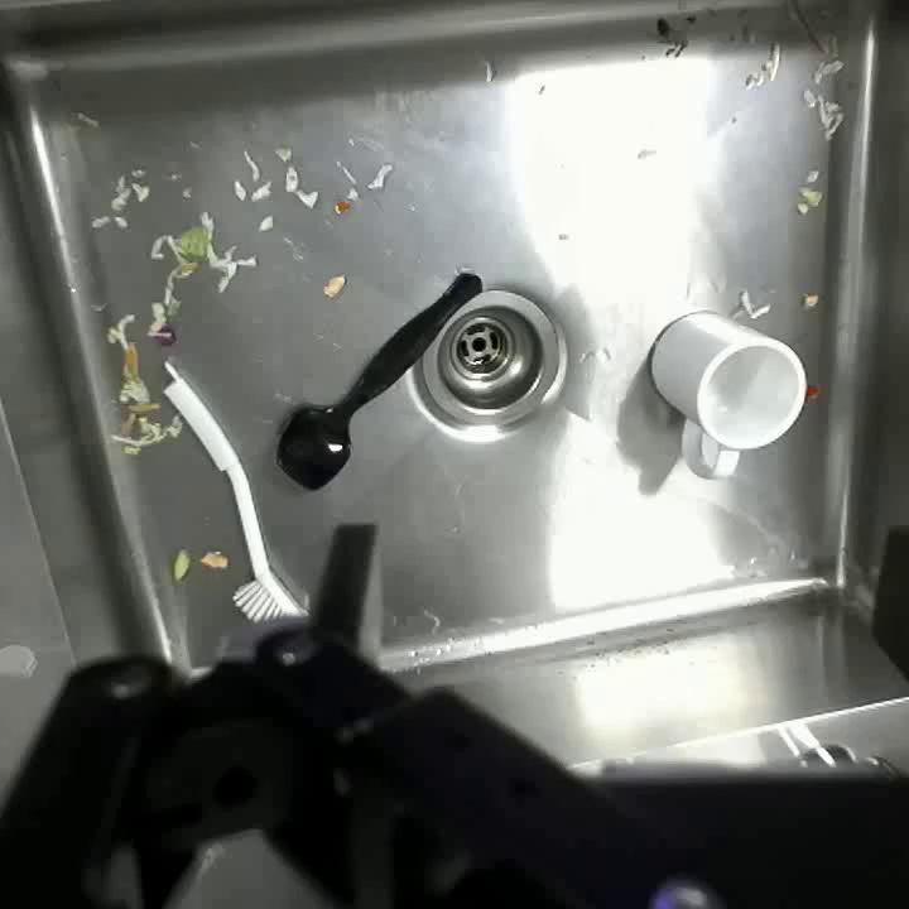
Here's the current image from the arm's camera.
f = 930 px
[request] Depth reading at the black handle? (Unit: millimeters)
[reply] ~730 mm
[request] Depth reading at the drain at (491,368)? (Unit: millimeters)
[reply] ~764 mm
[request] Depth reading at the white brush? (Unit: millimeters)
[reply] ~777 mm
